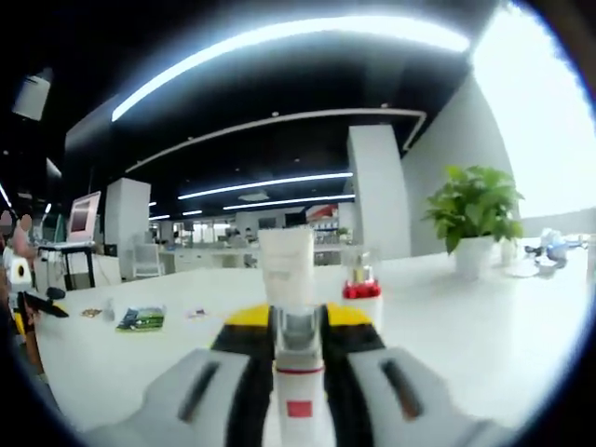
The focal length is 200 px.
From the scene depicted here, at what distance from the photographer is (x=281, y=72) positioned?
1.790m

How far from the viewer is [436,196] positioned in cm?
49.2

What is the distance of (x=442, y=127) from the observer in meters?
2.034

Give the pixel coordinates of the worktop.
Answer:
(466, 335)

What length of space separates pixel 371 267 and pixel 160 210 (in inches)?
254.06

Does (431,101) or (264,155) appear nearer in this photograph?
(431,101)

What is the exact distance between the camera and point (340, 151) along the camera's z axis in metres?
3.760

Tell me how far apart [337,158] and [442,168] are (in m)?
2.299

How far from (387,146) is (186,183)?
4.934 m

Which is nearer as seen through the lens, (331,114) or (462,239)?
(462,239)

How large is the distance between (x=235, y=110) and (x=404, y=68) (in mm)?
2363

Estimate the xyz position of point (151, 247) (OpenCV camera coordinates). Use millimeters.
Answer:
(-2293, 421, 2437)

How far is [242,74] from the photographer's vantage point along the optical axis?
5.795ft

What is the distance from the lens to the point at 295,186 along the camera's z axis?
16.925 ft

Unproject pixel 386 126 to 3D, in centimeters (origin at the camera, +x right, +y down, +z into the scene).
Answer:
(145.7, -153.0, 266.1)

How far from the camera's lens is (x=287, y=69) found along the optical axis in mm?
1745

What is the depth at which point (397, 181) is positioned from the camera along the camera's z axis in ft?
8.473

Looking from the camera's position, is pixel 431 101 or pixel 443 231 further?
pixel 431 101
